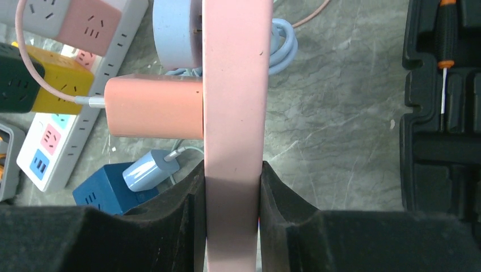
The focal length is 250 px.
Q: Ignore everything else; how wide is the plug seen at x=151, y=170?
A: 45 millimeters
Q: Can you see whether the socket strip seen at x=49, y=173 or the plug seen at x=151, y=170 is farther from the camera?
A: The socket strip
